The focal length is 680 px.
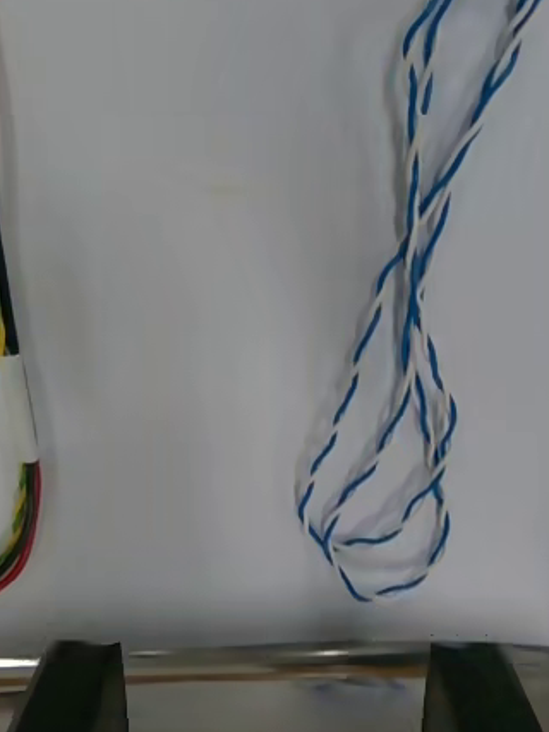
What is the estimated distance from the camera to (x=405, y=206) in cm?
12.6

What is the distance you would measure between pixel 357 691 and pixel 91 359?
9.8 cm

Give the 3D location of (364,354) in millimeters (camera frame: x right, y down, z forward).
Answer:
(18, -3, 138)

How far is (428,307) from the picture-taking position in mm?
134

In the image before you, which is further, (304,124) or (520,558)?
(520,558)

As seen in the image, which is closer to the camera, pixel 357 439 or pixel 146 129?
pixel 146 129

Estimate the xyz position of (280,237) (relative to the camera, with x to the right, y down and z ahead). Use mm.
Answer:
(1, -25, 128)

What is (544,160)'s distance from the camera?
123 mm

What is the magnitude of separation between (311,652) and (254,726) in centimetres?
2.1

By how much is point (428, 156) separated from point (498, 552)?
91 millimetres

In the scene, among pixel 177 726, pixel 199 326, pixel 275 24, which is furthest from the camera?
pixel 177 726

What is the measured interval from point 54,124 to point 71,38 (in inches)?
0.59

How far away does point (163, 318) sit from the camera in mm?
134

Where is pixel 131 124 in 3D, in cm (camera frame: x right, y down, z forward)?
(-2.6, -4.3, 11.9)

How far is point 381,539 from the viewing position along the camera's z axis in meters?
0.155

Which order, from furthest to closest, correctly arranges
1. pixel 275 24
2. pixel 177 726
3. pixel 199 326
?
pixel 177 726 → pixel 199 326 → pixel 275 24

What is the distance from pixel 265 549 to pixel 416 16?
4.48 inches

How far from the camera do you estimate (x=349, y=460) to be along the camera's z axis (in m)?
0.147

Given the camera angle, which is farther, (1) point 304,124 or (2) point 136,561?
(2) point 136,561

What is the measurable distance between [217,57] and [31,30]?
32 mm

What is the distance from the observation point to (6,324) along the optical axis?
13.3 centimetres

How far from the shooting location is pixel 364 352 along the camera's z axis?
0.452 feet

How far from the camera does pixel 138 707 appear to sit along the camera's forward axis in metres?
0.158
